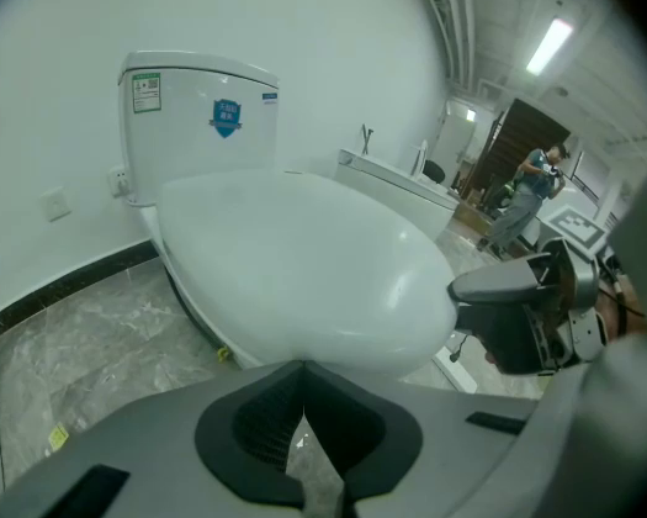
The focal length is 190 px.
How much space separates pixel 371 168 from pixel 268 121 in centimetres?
63.5

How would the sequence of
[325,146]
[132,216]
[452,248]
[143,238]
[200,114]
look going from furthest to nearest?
1. [452,248]
2. [325,146]
3. [143,238]
4. [132,216]
5. [200,114]

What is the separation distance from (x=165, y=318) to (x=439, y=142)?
5413mm

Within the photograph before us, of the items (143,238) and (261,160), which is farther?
(143,238)

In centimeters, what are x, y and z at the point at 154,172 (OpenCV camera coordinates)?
(-28.2, -15.7, 23.0)

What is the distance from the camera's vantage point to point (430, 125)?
276.5cm

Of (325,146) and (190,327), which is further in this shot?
(325,146)

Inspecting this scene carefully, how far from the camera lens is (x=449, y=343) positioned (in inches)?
28.15

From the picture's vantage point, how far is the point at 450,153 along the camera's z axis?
12.207ft

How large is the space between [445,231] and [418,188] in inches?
64.48

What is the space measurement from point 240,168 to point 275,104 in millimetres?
186

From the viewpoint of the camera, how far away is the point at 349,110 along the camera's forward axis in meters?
1.136

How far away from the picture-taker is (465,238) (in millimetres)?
2169

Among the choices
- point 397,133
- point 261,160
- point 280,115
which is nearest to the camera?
point 261,160

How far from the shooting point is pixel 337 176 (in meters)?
1.024

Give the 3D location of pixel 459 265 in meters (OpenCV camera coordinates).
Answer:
(1.124, 0.041, 1.402)

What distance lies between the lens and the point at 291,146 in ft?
3.107

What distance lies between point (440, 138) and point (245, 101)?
5052 millimetres

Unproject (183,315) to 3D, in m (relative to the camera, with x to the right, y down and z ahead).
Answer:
(-0.446, 0.177, 0.479)

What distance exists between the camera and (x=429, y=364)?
0.603 m

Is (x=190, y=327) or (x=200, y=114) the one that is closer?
(x=200, y=114)

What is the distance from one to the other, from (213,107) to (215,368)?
23.74 inches

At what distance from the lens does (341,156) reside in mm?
951
